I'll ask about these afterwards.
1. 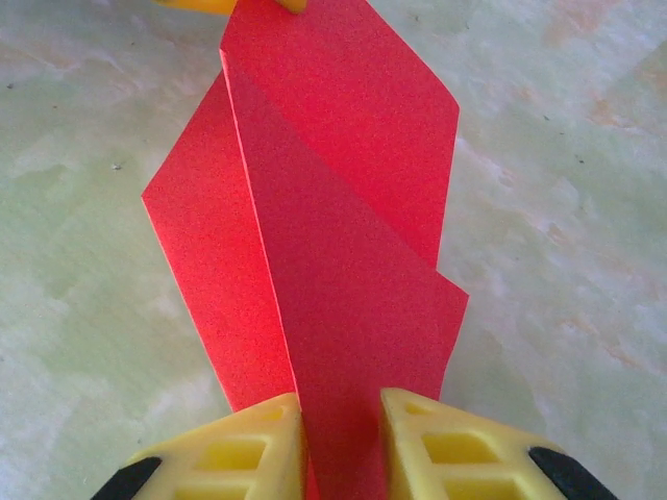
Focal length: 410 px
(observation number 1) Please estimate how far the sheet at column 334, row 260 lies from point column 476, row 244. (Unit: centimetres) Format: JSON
{"value_cm": 7.6}

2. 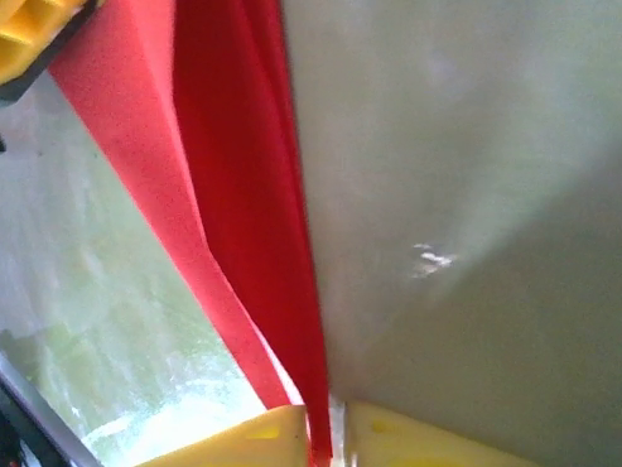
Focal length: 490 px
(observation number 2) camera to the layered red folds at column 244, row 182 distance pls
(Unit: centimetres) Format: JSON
{"value_cm": 8.9}

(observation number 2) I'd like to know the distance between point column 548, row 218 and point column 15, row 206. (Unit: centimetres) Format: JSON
{"value_cm": 21.3}

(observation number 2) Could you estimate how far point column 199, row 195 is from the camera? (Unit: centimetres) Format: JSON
{"value_cm": 9.7}

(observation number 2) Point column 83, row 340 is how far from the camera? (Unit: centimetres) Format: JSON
{"value_cm": 19.3}

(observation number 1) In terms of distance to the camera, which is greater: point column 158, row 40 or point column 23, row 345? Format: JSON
{"value": "point column 158, row 40"}

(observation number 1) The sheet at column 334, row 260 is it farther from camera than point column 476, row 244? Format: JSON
{"value": false}

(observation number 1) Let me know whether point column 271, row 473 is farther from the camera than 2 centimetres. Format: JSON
{"value": true}

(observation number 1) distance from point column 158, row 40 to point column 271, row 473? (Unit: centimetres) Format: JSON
{"value_cm": 15.8}

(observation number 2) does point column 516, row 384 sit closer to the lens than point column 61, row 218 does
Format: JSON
{"value": true}

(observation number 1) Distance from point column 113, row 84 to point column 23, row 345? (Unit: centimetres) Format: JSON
{"value_cm": 9.0}

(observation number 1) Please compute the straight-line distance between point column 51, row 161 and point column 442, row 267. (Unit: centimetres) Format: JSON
{"value_cm": 13.2}

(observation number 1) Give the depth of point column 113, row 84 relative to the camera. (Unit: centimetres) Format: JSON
{"value_cm": 14.0}

